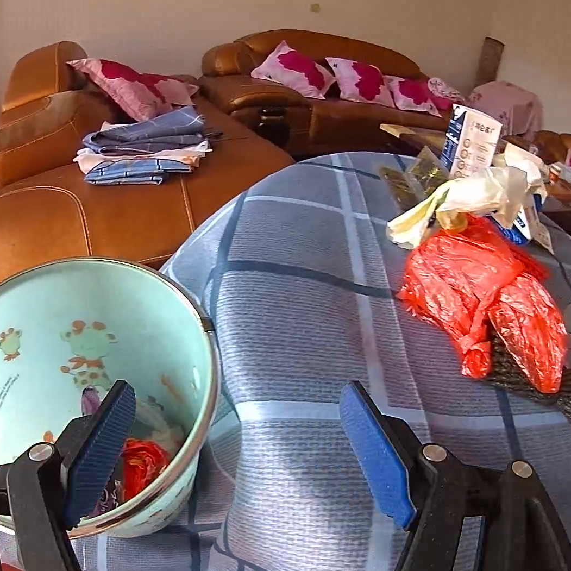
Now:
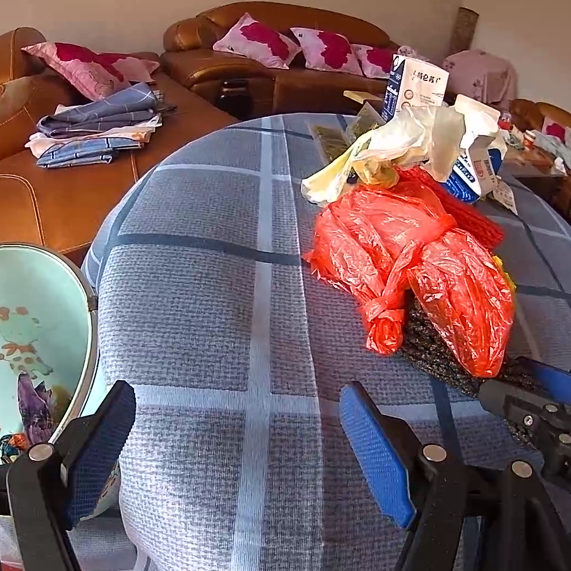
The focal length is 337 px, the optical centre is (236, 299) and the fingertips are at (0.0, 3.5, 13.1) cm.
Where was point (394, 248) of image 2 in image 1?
[478, 290]
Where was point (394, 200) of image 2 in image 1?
[473, 247]
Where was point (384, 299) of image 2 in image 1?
[474, 334]
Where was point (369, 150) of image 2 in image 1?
[451, 201]
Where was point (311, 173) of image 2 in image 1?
[391, 215]
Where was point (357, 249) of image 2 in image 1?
[447, 291]
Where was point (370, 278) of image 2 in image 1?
[461, 315]
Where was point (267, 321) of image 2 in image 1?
[374, 346]
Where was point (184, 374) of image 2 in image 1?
[319, 391]
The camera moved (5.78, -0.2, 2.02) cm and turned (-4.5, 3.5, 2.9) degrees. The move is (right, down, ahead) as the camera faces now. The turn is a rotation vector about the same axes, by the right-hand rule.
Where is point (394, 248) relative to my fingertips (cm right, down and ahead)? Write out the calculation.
Match in image 1: (478, 290)
Lens distortion: too large to triangulate
Estimated depth ≈ 16.9 cm
Right of the camera ≈ 8.7 cm
Down from the camera ≈ -2.8 cm
From the fingertips = (right, down, depth) - fingertips = (8.7, -2.8, 16.9) - (0.0, 3.5, 13.1) = (8.7, -6.3, 3.8) cm
Would the fingertips close on that exact spot? no
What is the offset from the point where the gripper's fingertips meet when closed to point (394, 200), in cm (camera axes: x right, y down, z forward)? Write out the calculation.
Match in image 1: (473, 247)
Lens distortion: too large to triangulate
Estimated depth ≈ 18.3 cm
Right of the camera ≈ 9.6 cm
Down from the camera ≈ -6.0 cm
From the fingertips = (right, down, depth) - fingertips = (9.6, -6.0, 18.3) - (0.0, 3.5, 13.1) = (9.6, -9.5, 5.2) cm
Would the fingertips close on that exact spot? no
